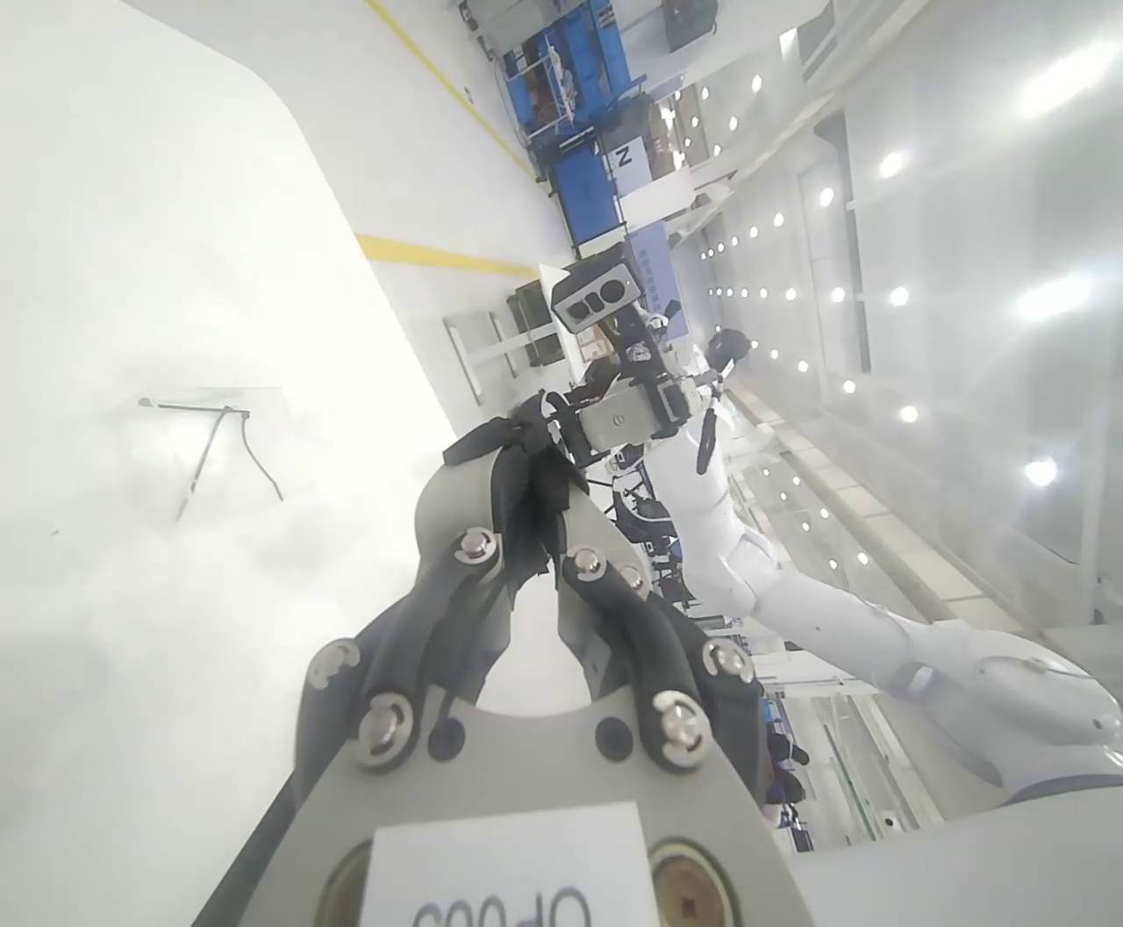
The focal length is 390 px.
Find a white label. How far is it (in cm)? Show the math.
Position in the image: (506, 865)
Opposite edges: (367, 864), (648, 864)
Span in pixels = 648 - 367 = 281 px
Real span ~ 3.3 cm
Depth = focal length * real span / span in pixels = 390 * 3.3 / 281 = 4.6 cm
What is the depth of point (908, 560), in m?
4.655
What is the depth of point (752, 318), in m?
5.865
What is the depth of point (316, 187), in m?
0.493
